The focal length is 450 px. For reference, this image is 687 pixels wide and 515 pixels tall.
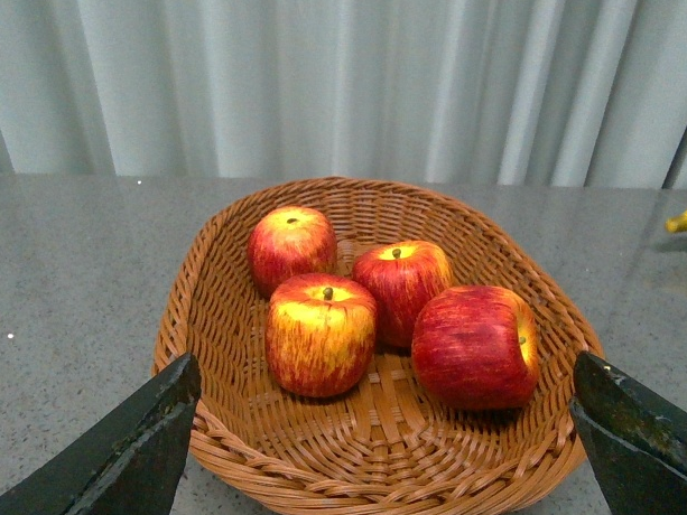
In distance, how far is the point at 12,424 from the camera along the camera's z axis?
10.39 inches

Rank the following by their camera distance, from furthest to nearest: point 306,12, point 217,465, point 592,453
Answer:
1. point 306,12
2. point 217,465
3. point 592,453

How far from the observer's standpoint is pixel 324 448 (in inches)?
9.49

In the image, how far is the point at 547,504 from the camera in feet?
0.750

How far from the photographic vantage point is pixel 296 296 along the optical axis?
0.847ft

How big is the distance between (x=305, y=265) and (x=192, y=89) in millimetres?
421

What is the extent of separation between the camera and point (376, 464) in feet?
0.770

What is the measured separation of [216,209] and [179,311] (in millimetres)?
314

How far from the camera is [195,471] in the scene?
0.238 metres

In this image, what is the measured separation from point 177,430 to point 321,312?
0.161 m

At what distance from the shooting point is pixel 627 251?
489mm

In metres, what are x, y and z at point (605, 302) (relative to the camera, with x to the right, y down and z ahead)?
(0.234, 0.041, 0.398)

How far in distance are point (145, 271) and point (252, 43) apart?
1.136 feet

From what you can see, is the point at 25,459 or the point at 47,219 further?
the point at 47,219

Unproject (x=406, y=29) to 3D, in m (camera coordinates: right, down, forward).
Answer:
(0.082, -0.298, 0.586)

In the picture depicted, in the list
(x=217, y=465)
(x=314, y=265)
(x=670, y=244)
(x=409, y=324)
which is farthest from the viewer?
(x=670, y=244)

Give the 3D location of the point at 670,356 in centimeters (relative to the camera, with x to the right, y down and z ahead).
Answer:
(24.9, 7.5, 33.8)

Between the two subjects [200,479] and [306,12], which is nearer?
[200,479]

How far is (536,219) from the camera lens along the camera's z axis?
559 millimetres

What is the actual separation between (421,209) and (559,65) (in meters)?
0.347

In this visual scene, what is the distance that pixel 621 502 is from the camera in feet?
0.273

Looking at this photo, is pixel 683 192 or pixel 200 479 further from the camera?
pixel 683 192

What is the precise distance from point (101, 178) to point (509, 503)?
2.207 ft
